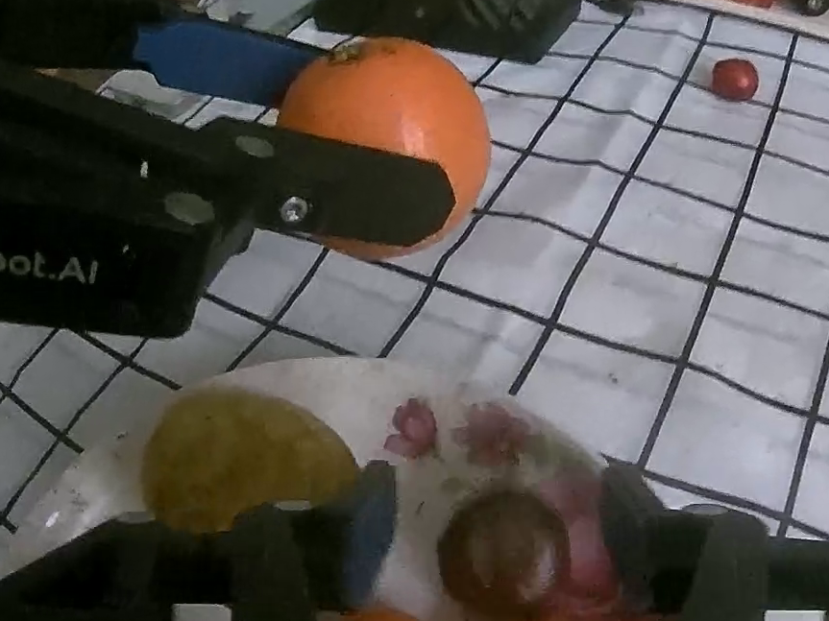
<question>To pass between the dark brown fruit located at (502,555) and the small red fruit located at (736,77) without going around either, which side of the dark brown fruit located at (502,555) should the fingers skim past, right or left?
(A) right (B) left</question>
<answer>(A) right</answer>
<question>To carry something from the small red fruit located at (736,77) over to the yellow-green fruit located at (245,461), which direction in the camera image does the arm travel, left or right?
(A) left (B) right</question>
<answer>(A) left</answer>
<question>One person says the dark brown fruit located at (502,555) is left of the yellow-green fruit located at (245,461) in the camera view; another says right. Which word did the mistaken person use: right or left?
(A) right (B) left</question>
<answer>(B) left</answer>
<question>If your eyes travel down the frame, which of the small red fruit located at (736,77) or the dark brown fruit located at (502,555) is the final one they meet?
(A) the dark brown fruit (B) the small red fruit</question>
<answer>(A) the dark brown fruit</answer>
